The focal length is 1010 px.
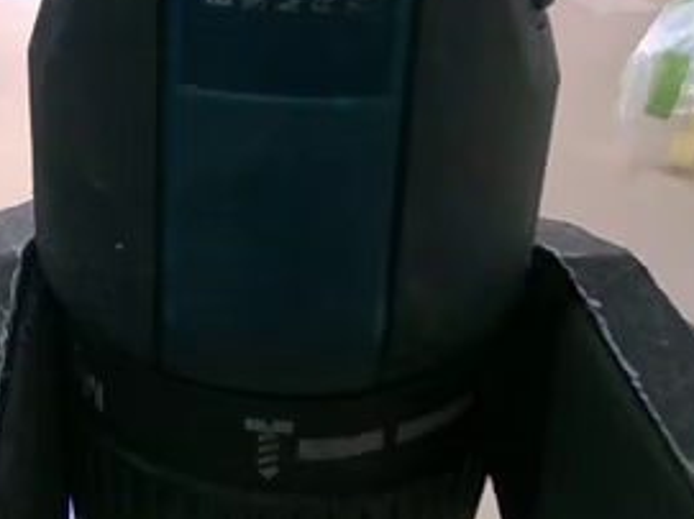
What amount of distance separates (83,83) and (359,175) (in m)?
0.019

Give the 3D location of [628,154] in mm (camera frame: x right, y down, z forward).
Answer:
(147, -57, 558)

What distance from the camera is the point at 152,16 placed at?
59 mm

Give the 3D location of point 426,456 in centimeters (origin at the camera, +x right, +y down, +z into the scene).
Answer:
(0.6, 1.4, 7.8)

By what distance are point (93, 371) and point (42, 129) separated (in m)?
0.018

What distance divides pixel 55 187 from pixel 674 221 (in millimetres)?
465

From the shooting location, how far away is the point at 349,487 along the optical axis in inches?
3.00

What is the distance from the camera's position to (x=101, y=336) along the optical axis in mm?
71

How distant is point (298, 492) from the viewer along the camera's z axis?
75 mm

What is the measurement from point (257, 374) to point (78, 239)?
0.050ft

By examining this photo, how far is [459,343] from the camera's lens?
0.074 m

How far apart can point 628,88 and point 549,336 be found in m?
0.514

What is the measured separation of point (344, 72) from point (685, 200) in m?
0.488

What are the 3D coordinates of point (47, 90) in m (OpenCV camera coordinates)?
(-0.020, -0.011, 0.065)

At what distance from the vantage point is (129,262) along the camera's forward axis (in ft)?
0.218

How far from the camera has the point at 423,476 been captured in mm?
79

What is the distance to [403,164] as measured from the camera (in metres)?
0.064

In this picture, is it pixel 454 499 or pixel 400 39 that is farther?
pixel 454 499

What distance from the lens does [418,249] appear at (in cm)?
6.7

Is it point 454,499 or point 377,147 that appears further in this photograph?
point 454,499
